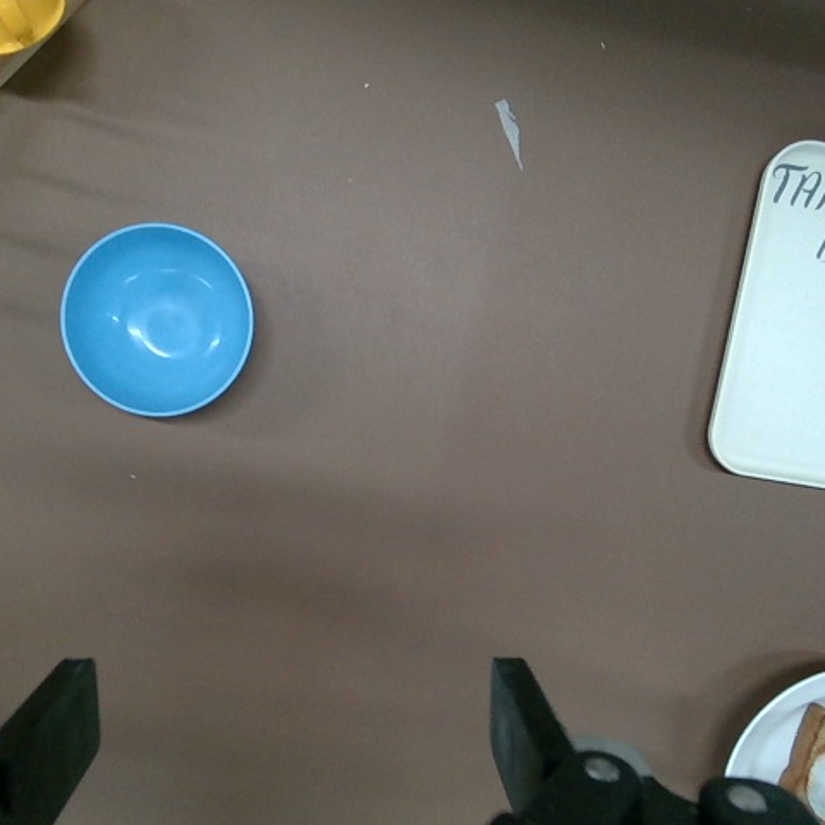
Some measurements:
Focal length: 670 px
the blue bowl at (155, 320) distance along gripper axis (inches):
13.7
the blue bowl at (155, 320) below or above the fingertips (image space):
above
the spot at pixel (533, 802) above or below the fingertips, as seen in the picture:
below
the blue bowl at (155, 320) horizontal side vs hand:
left
